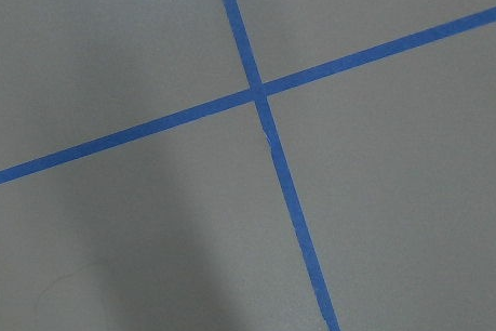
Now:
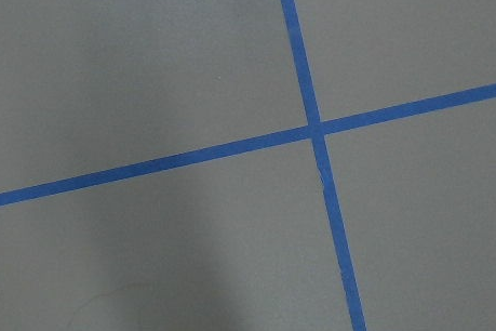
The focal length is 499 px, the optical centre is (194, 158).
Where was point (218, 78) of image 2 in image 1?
[158, 49]
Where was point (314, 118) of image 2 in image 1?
[256, 80]
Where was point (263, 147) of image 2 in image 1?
[208, 114]
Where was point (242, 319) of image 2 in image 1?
[203, 285]
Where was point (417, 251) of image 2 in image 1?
[368, 202]
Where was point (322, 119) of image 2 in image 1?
[263, 81]
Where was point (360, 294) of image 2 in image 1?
[316, 250]
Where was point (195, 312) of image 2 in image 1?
[156, 282]
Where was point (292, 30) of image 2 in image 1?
out of view
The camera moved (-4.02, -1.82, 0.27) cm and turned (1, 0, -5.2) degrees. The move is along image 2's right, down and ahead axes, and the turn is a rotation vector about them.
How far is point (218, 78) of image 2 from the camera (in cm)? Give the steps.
Match in image 1: (158, 49)
Lens distortion: small
Without the rotation = (158, 49) rotated by (-1, 0, 5.2) degrees = (168, 55)
Parallax in x = 168 - 218 = -50 px
Pixels from centre = 168 - 194 = -26 px
Depth = (focal length * move right - pixels from centre * move ahead) / parallax = (499 * (-4.02) - (-26) * 0.27) / (-50) = (-2005.98 - (-7.02)) / (-50) = -1998.96 / (-50) = 40.0 cm
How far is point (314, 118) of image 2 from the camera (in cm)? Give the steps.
Match in image 1: (256, 80)
Lens distortion: small
Without the rotation = (256, 80) rotated by (-1, 0, 5.2) degrees = (262, 95)
Parallax in x = 262 - 314 = -52 px
Pixels from centre = 262 - 194 = 68 px
Depth = (focal length * move right - pixels from centre * move ahead) / parallax = (499 * (-4.02) - 68 * 0.27) / (-52) = (-2005.98 - 18.36) / (-52) = -2024.34 / (-52) = 38.9 cm
